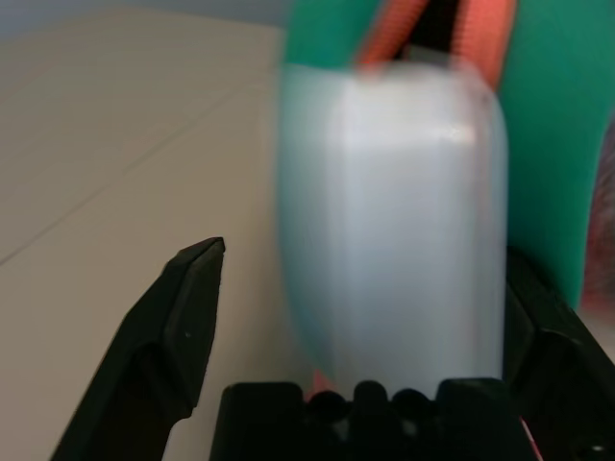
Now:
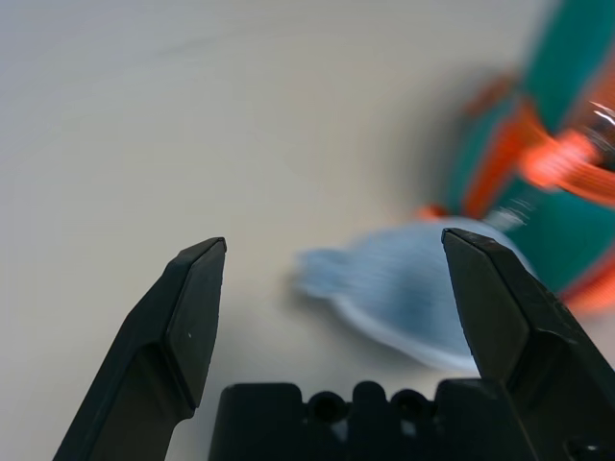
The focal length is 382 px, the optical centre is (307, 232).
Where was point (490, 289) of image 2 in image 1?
on the gripper
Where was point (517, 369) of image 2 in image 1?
on the gripper
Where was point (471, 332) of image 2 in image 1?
on the gripper
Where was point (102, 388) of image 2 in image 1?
on the gripper
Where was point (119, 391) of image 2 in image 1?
on the gripper
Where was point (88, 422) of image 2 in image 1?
on the gripper
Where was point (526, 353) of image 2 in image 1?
on the gripper
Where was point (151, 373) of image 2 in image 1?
on the gripper
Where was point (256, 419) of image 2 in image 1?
on the gripper
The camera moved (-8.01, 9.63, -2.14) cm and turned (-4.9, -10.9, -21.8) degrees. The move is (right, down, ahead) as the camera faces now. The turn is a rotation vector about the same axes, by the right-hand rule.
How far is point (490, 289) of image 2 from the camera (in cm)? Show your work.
Same point in image 1: it moves with the camera, so can't triangulate
Depth ~ 9.1 cm
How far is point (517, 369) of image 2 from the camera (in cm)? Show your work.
Same point in image 1: it moves with the camera, so can't triangulate
Depth ~ 7.8 cm
